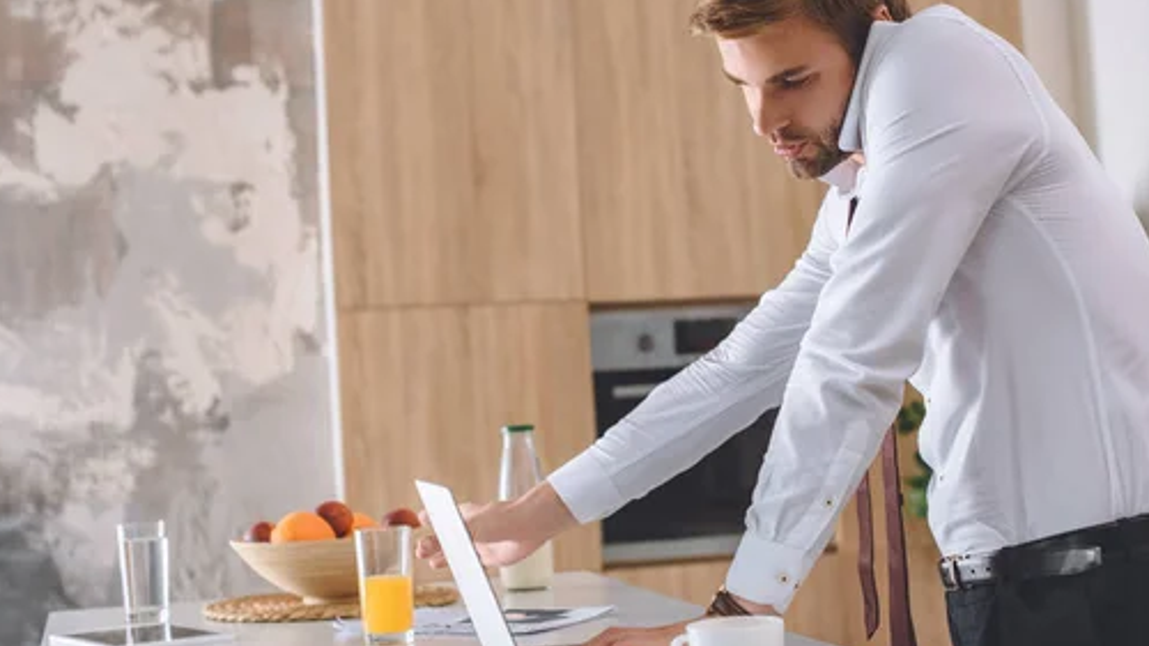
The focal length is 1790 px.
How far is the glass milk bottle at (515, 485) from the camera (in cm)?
247.9
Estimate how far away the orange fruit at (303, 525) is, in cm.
240.2
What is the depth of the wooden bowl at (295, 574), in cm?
240.4
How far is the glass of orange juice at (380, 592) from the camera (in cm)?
203.1
